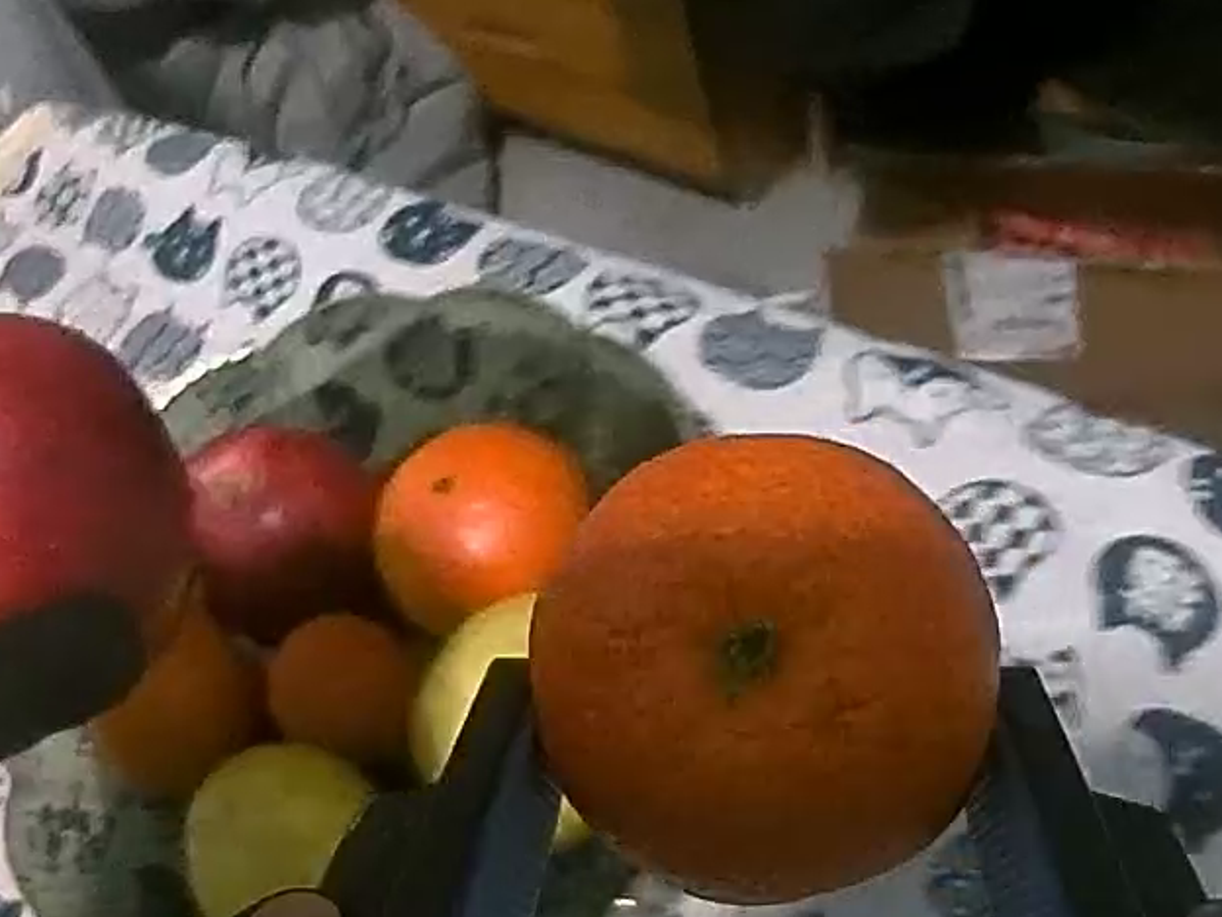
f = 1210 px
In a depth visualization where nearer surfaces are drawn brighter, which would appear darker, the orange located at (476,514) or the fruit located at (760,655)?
the orange
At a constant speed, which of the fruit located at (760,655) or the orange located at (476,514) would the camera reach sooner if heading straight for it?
the fruit
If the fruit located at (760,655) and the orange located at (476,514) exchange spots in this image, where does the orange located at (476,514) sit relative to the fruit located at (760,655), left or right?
right
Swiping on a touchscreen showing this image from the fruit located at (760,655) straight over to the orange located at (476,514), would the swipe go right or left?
left
